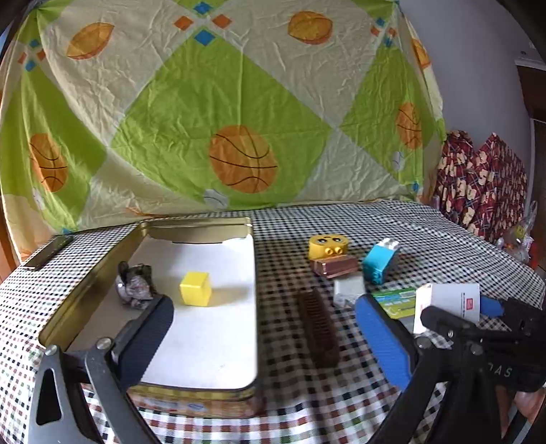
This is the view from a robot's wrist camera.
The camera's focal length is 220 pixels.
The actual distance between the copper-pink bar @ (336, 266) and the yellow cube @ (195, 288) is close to 6.1 inches.
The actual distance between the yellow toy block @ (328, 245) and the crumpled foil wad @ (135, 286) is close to 10.1 inches.
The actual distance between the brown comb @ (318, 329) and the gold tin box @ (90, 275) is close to 10.2 inches.
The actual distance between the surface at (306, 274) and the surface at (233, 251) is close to 4.7 inches.
